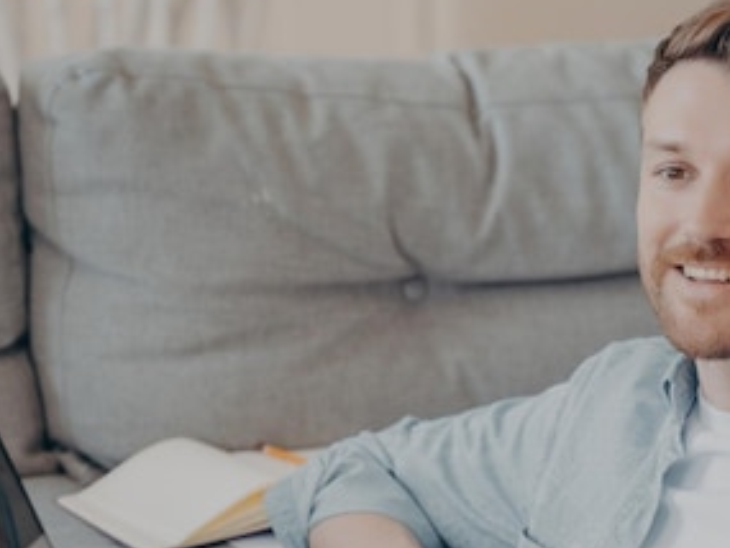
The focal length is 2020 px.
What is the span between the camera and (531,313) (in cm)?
235

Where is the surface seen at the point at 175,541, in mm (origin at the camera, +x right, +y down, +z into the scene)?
(-186, 262, 1978)

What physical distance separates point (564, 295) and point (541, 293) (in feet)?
0.09

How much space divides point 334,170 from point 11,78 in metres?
1.70

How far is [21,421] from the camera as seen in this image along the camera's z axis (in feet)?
7.54

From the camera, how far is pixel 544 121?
240cm

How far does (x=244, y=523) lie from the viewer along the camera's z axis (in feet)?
6.62

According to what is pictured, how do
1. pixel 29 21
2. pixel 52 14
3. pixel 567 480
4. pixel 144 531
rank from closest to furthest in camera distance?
1. pixel 567 480
2. pixel 144 531
3. pixel 52 14
4. pixel 29 21

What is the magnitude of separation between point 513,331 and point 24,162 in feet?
1.95

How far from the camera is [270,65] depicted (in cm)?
241

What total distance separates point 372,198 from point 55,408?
0.43m

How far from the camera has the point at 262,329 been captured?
2.29 meters

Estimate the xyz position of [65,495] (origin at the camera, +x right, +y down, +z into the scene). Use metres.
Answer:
(-0.32, 0.24, 2.19)

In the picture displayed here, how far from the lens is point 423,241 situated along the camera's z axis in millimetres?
2325

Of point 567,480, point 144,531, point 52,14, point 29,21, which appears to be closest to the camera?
point 567,480

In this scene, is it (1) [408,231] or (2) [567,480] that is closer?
(2) [567,480]

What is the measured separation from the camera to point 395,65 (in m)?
2.45

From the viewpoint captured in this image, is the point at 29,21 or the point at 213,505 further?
the point at 29,21

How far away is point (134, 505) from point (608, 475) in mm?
626

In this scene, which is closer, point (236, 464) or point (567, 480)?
point (567, 480)

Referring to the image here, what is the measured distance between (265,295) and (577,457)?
0.68 m

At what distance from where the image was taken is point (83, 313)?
2.30 metres

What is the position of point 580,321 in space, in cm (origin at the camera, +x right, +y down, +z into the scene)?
(25, 5, 233)
